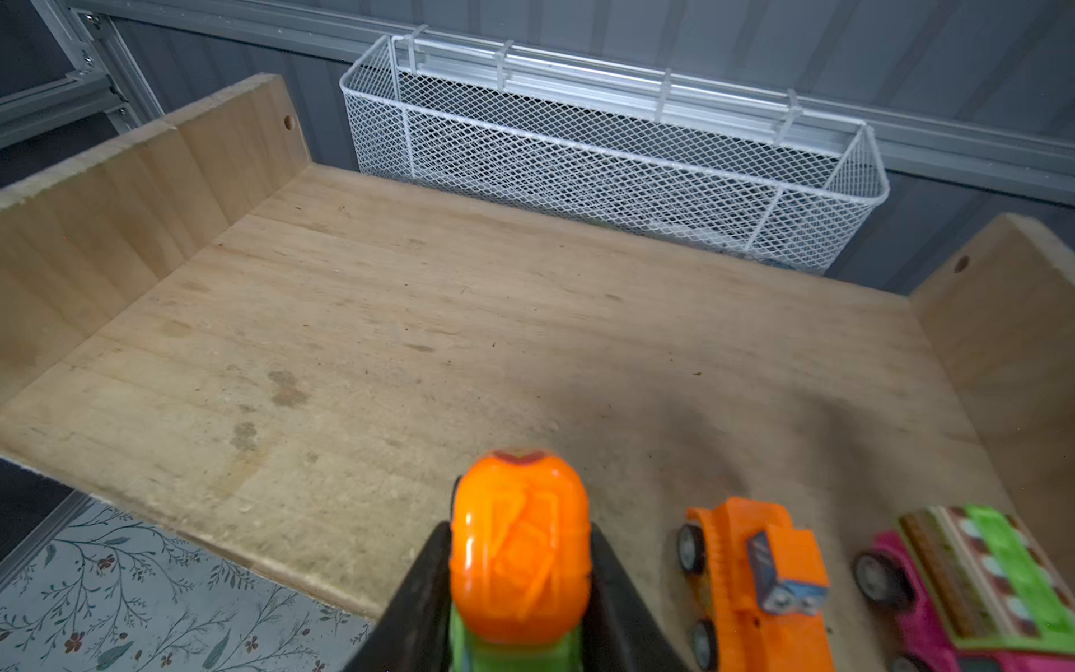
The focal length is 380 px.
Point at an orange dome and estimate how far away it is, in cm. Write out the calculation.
Pixel: (520, 512)
Edges: (452, 547), (590, 549)
Size in the image = √((590 - 452)² + (549 - 547)²) = 138 px
Real size ≈ 2.5 cm
Depth = focal length · real size / size in the image = 380 · 2.5 / 138 = 6.9 cm
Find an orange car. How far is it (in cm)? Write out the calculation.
Pixel: (752, 565)
Edges: (694, 590), (828, 581)
Size in the image = √((828 - 694)² + (590 - 581)²) = 134 px
Real size ≈ 3.5 cm
Depth = focal length · real size / size in the image = 380 · 3.5 / 134 = 9.9 cm
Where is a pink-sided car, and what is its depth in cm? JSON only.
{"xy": [886, 575], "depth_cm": 11.1}
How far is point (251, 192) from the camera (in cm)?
22.1
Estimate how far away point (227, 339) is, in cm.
16.6
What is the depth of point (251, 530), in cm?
12.1
